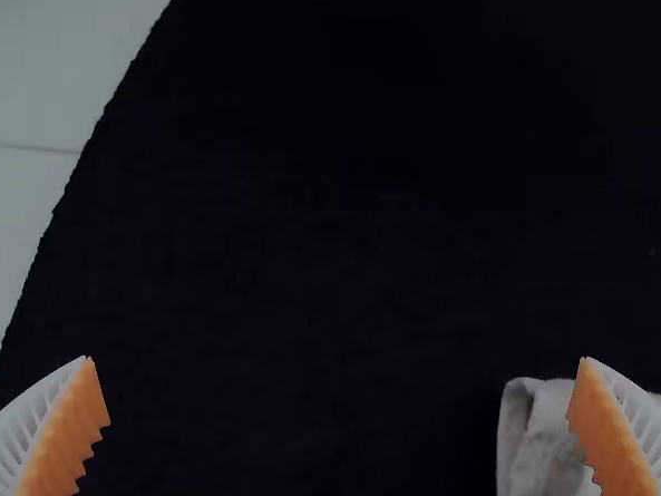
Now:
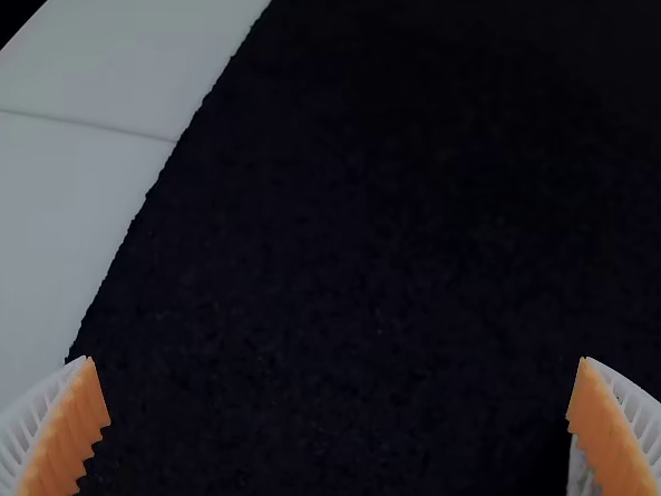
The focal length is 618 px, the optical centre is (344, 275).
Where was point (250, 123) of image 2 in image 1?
[150, 126]
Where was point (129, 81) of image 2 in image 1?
[39, 99]
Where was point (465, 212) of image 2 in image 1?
[370, 192]
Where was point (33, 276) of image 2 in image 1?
out of view
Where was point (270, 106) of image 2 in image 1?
[169, 107]
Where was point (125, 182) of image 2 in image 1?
[37, 200]
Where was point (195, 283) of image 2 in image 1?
[102, 294]
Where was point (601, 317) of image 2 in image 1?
[524, 287]
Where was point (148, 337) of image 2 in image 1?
[63, 352]
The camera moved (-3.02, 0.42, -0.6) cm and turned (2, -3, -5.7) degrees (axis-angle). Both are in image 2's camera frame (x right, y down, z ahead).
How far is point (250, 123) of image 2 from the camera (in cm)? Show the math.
Match in image 1: (150, 126)
Lens distortion: too large to triangulate
Depth by eye: about 33.5 cm
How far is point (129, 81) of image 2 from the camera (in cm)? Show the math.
Match in image 1: (39, 99)
Lens distortion: too large to triangulate
Depth by eye: about 36.5 cm
